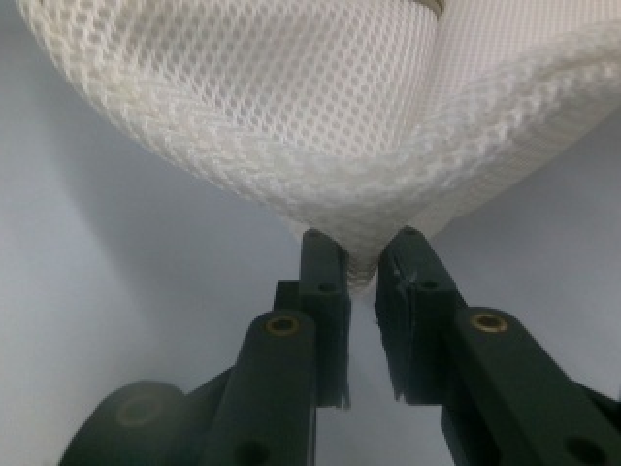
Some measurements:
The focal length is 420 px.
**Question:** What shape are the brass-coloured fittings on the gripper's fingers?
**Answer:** Round, like small rings

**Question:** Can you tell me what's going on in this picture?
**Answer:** A dark two-fingered gripper is pinching the edge of a white mesh fabric item in front of a plain pale grey surface.

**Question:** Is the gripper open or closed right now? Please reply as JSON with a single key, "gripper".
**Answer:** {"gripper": "closed"}

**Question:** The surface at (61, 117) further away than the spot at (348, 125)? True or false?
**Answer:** True.

